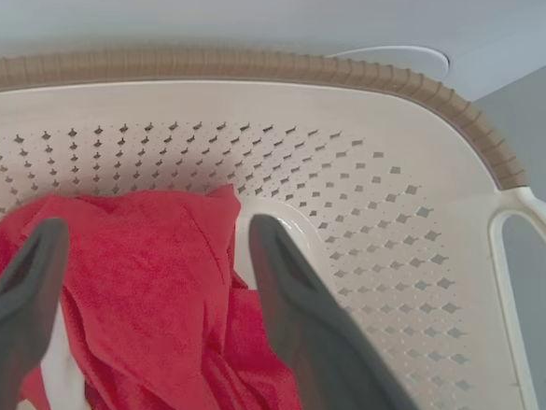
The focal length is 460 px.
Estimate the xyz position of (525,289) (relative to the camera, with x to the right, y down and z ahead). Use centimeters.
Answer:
(20.5, 6.9, 44.1)

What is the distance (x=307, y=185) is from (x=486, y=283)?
0.312 ft

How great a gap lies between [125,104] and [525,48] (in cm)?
20.4

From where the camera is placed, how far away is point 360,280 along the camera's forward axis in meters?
0.274

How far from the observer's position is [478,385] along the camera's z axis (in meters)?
0.225

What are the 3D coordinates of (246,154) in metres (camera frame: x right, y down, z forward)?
(-0.014, -0.027, 0.247)

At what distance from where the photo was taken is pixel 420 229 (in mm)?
240

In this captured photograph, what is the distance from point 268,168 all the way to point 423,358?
11.8 centimetres

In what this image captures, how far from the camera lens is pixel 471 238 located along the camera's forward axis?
0.222 meters

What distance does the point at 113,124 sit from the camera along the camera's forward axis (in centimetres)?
19.4

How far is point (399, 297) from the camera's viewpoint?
25.5cm

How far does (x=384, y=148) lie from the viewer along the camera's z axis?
0.229 meters

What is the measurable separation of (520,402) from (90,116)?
20.9cm

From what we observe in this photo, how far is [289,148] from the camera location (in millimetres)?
243

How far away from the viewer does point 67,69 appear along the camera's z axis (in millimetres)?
165

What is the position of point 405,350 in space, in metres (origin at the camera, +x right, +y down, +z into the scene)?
(0.063, 0.071, 0.254)
